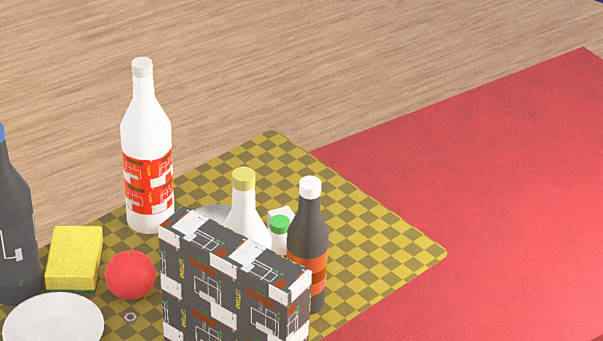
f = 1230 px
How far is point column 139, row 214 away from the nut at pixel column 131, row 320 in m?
0.20
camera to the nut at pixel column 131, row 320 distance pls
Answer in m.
1.79
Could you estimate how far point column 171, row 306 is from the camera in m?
1.60
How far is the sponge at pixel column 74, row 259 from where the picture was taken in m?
1.84
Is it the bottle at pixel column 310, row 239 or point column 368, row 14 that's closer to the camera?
bottle at pixel column 310, row 239
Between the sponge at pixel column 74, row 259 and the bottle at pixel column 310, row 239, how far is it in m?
0.37
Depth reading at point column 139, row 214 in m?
1.92
